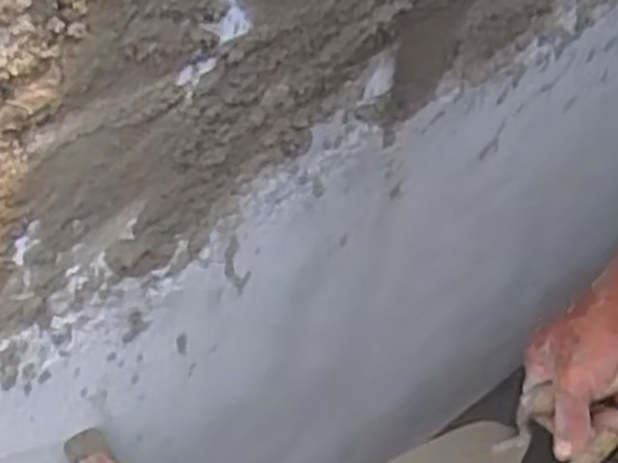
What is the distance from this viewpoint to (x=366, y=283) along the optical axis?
5.758 ft

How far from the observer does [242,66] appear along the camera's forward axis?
929mm

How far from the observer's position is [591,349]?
0.645 m

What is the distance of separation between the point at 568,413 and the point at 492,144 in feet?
3.148

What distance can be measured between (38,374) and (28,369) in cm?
2.6

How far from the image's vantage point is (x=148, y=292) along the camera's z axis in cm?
111.3

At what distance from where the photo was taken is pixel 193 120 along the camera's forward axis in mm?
934

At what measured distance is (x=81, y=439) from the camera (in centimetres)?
129.1

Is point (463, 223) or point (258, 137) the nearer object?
point (258, 137)

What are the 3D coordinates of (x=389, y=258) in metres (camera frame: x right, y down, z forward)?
(0.162, 0.055, 1.726)

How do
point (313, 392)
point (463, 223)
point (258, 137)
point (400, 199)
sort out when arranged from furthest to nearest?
1. point (313, 392)
2. point (463, 223)
3. point (400, 199)
4. point (258, 137)

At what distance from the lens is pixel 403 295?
199.5 centimetres

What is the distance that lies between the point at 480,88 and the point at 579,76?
366 millimetres

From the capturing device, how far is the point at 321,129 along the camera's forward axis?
112.3 centimetres

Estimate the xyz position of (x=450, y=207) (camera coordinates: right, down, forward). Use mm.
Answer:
(280, -48, 1707)

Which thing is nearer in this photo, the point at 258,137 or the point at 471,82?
the point at 258,137

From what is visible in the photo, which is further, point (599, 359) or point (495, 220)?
point (495, 220)

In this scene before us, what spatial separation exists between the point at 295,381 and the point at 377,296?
265 millimetres

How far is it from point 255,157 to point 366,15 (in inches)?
8.56

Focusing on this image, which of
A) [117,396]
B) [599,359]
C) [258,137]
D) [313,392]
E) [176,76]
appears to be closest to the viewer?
[599,359]

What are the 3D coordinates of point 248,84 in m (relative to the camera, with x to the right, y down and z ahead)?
(-0.068, -0.164, 0.957)

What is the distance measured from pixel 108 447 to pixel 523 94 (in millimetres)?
903

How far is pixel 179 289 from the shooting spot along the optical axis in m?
1.157
